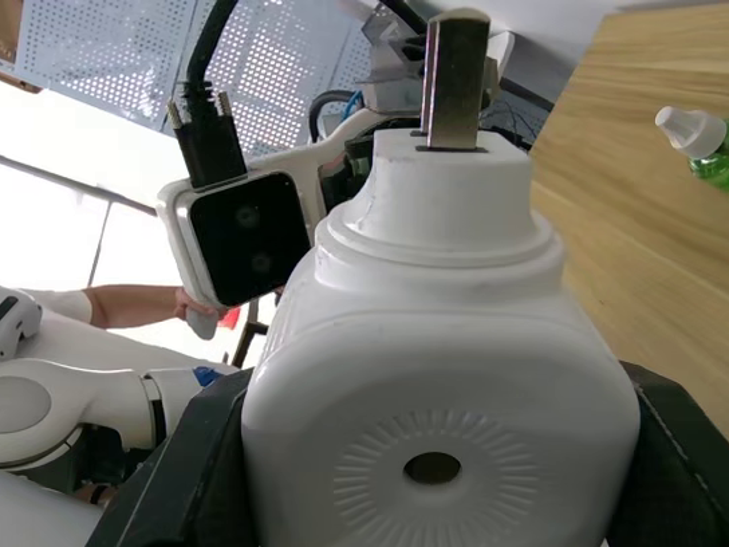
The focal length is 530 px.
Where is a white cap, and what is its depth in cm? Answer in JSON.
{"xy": [696, 133], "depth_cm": 33.8}
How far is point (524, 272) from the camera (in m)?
0.070
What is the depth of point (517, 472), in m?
0.075
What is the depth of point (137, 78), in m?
1.171
